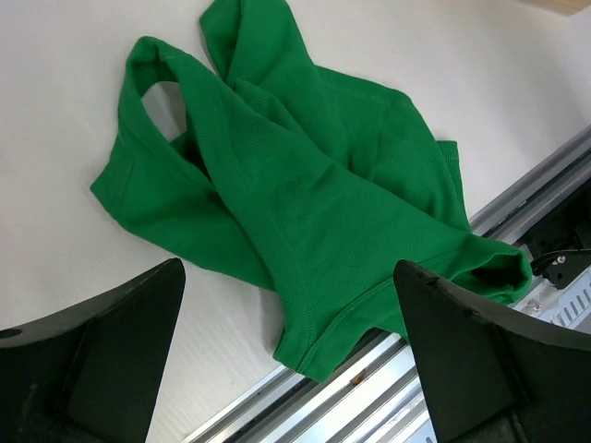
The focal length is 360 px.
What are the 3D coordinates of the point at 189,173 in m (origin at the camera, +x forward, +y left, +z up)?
(0.239, 0.071, 0.034)

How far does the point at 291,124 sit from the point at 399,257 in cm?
13.1

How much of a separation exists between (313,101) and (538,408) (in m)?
0.248

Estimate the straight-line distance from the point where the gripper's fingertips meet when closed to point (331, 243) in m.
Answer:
0.122

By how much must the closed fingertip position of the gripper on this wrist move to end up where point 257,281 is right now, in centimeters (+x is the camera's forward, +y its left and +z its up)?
(11.5, 2.7, -2.2)

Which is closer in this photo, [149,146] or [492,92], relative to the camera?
[149,146]

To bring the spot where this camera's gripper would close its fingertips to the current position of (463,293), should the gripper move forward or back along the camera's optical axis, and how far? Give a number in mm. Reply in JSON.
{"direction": "back", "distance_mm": 41}

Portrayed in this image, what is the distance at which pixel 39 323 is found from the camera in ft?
0.275

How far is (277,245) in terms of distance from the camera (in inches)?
9.87

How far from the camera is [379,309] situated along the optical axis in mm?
276

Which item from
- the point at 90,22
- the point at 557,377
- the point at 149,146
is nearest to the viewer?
the point at 557,377

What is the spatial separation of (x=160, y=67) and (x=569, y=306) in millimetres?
449

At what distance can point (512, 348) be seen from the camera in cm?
7.3

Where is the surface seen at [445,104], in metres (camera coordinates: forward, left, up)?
(0.338, -0.140, 0.114)

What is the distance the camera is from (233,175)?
233 mm

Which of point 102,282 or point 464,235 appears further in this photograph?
point 464,235

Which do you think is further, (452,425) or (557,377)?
(452,425)

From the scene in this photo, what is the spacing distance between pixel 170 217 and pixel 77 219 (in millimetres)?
66

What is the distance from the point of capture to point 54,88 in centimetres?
25.0

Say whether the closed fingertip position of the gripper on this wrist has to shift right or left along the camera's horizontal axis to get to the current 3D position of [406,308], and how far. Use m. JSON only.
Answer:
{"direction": "right", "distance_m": 0.046}

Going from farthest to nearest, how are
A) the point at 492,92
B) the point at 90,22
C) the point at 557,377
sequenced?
the point at 492,92, the point at 90,22, the point at 557,377

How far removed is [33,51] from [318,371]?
302 mm

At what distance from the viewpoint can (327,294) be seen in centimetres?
26.7

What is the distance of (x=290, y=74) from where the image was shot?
271mm

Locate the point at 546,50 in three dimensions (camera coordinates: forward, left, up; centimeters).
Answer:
(37.5, -26.2, 18.4)

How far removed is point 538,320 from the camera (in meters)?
0.088

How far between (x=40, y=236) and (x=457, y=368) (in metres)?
0.267
